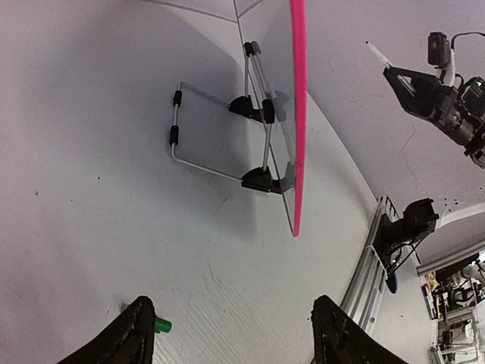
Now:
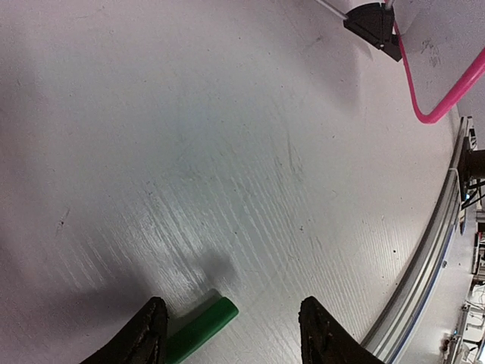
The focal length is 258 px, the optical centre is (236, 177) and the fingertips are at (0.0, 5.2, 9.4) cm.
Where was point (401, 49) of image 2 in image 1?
[281, 190]
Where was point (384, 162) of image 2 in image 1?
[284, 264]
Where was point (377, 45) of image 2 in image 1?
[267, 190]
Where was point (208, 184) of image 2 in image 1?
[170, 292]
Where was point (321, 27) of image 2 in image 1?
[226, 192]
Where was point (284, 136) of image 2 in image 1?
[206, 264]
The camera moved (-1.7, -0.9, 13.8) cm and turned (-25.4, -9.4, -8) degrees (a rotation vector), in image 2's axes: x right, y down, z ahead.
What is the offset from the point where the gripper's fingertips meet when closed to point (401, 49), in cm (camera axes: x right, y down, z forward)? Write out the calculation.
In image 1: (281, 190)
Lens distortion: too large to triangulate
Estimated depth ≈ 16.2 cm
Right of the camera ≈ 13.4 cm
Down from the camera ≈ -10.4 cm
Offset = (right, down, depth) - fingertips = (13.4, -10.4, 16.2) - (0.0, 5.2, 9.4) = (13.4, -15.6, 6.8) cm
Would closing now pinch that exact spot? no
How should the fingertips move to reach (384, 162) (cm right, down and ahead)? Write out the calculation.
In image 1: (284, 264)
Lens distortion: too large to triangulate
Estimated depth ≈ 20.2 cm
Right of the camera ≈ 13.1 cm
Down from the camera ≈ -1.3 cm
Offset = (right, down, depth) - fingertips = (13.1, -1.3, 20.2) - (0.0, 5.2, 9.4) = (13.1, -6.5, 10.8) cm
Would closing now pinch that exact spot? no
